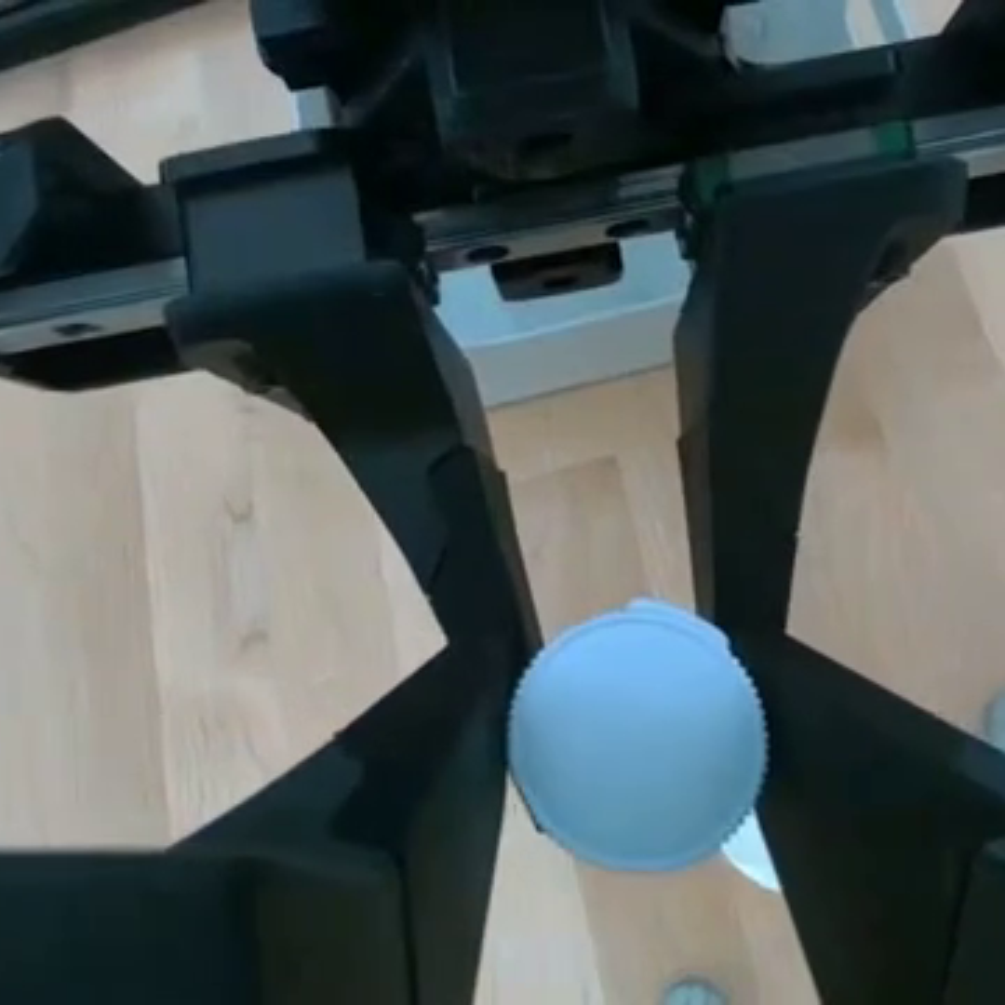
Operator: The white cap near <637, 716> width in m? Number only.
Robot: 0.025
Operator: Please tell me the depth of the white cap near <637, 716> as seen from the camera. [m] Number only.
Robot: 0.091
